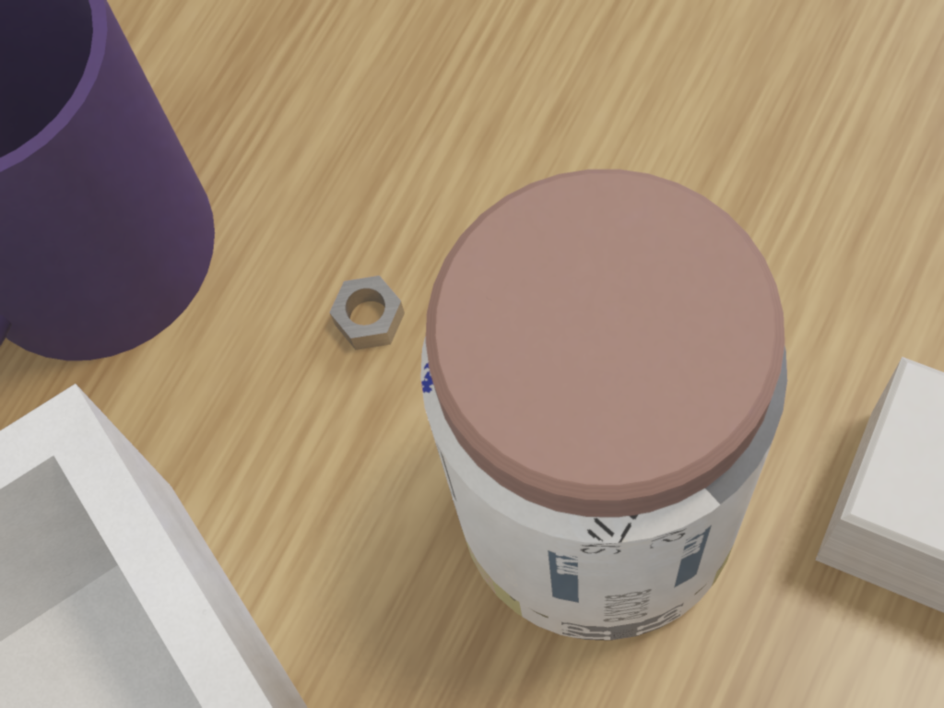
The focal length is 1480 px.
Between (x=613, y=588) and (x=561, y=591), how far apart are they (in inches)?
0.50

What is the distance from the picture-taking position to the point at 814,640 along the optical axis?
13.63 inches

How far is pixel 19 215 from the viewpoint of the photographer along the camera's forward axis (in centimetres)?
31.3

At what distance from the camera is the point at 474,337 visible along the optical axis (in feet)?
0.828

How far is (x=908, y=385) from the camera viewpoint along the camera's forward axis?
1.066 ft

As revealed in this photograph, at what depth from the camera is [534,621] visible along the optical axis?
1.128 ft

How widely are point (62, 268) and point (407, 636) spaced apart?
0.387 ft

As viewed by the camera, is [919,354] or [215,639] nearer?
[215,639]

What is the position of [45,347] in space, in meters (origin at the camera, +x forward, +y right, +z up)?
(0.379, -0.109, 0.002)

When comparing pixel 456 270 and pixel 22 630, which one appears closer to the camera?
pixel 456 270

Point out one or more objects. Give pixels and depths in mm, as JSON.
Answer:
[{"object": "jar", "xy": [603, 395], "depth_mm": 247}]

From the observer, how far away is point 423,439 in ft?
1.218

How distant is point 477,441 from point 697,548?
0.059 meters

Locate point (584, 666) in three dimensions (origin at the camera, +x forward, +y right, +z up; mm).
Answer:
(348, 26, -74)

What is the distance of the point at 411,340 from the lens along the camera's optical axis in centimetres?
38.1

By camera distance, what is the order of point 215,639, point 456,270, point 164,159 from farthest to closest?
point 164,159
point 215,639
point 456,270

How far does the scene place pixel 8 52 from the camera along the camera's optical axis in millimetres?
364

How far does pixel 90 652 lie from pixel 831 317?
20.1 centimetres
